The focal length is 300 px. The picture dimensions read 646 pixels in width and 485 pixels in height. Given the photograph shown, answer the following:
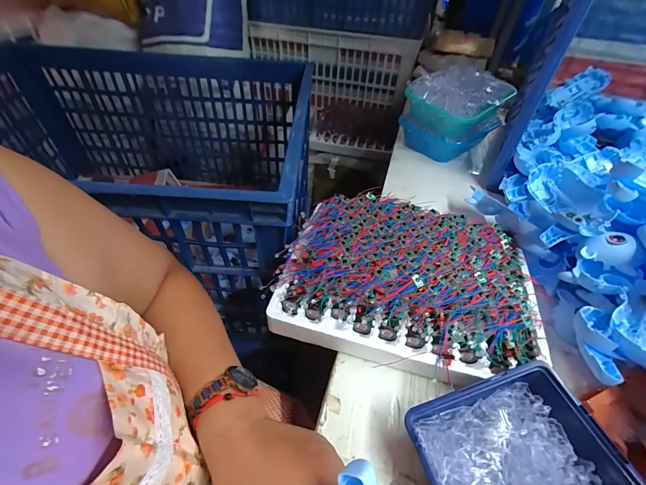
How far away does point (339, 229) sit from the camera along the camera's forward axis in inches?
18.93

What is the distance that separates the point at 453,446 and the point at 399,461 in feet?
0.190

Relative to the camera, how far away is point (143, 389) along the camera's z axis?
0.662ft

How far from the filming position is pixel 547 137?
645 mm

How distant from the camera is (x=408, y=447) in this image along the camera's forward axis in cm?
32.7

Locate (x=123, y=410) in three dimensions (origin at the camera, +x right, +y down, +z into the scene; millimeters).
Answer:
(-117, 98, 177)

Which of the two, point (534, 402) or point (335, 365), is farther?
point (335, 365)

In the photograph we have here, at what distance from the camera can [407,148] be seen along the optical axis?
77.7 centimetres

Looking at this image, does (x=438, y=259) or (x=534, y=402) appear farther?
(x=438, y=259)

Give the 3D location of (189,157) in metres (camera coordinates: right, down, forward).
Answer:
(-0.481, -0.306, 1.095)

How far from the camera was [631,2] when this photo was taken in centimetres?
67.2

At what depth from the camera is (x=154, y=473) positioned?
0.593 feet

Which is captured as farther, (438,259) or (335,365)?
(438,259)

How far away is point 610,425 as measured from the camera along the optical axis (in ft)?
1.066

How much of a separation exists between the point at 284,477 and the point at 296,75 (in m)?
0.817

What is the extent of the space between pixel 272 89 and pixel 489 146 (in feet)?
3.168

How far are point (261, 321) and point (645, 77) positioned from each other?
3.502 ft

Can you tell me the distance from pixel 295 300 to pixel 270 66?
64.9 centimetres

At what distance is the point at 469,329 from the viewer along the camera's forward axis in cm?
38.5

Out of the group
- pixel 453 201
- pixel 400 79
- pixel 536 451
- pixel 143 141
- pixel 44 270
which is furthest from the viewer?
pixel 400 79

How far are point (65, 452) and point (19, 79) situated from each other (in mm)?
1187

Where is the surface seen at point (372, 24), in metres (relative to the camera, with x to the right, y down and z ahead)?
(0.172, -0.762, 1.062)

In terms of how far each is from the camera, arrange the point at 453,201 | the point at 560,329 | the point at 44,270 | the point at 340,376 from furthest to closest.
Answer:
the point at 453,201 → the point at 560,329 → the point at 340,376 → the point at 44,270
